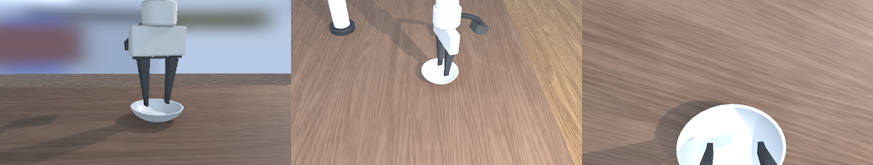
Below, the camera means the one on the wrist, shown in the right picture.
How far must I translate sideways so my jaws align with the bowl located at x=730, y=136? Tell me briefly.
Roughly 3 millimetres left for the bowl located at x=730, y=136.
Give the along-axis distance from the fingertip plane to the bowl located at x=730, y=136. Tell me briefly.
Something like 23 millimetres.
